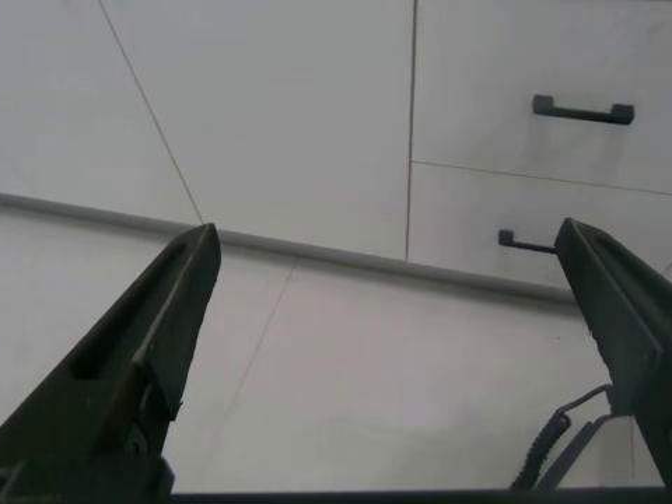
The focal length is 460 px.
The pale tiled floor at (359,378) is how far from the camera?
Answer:
approx. 75.8 centimeters
The point at (433,433) is how far from the camera?
Answer:
approx. 69.5 centimeters
The point at (496,457) is how far from the camera?
Answer:
approx. 66.8 centimeters
The point at (450,70) is how far from the camera?
Answer:
approx. 50.8 centimeters
The point at (518,291) is how far from the camera?
Answer:
approx. 83.0 centimeters
The point at (534,181) is how far from the camera?
Answer:
approx. 58.6 centimeters
What's the straight distance from the point at (450,70) over to the pale tiled floor at (359,378)?
Answer:
approx. 49.1 centimeters
What is the direct line distance between the point at (433,433) and the point at (496,457)?
Answer:
approx. 9.8 centimeters
